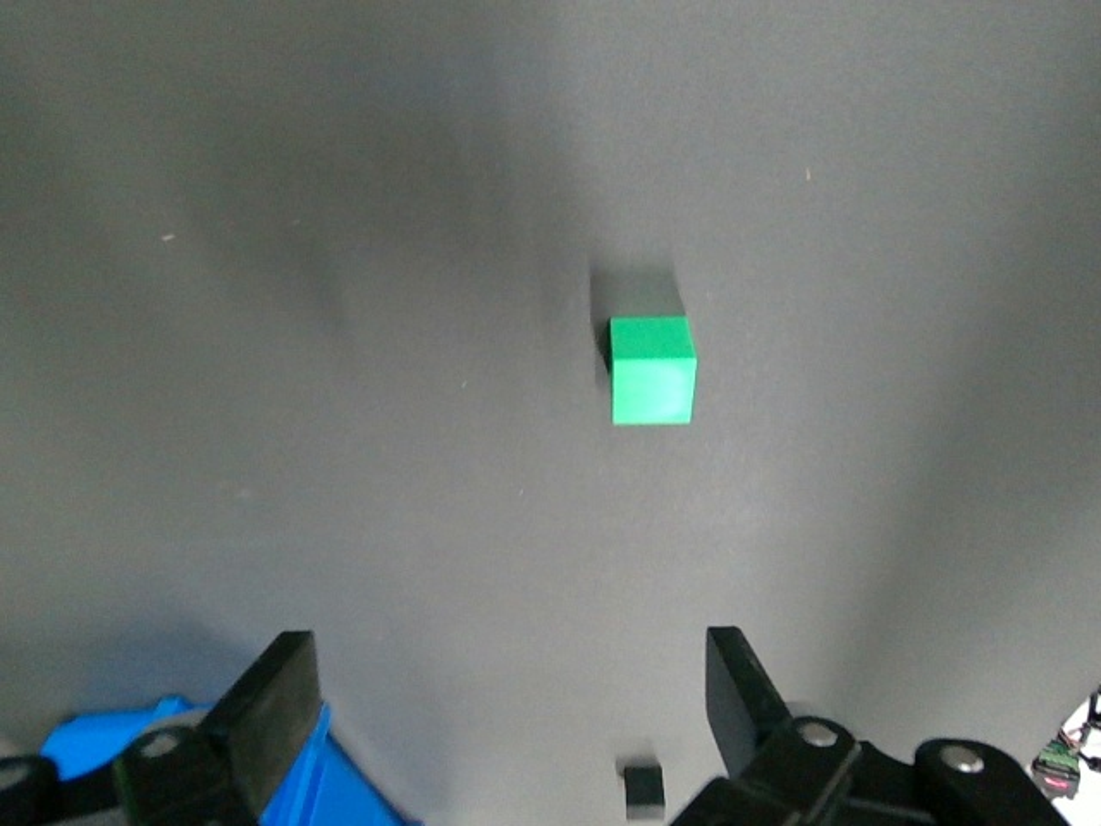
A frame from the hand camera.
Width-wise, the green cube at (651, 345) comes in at 4 centimetres.
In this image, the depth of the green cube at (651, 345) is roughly 29 centimetres.
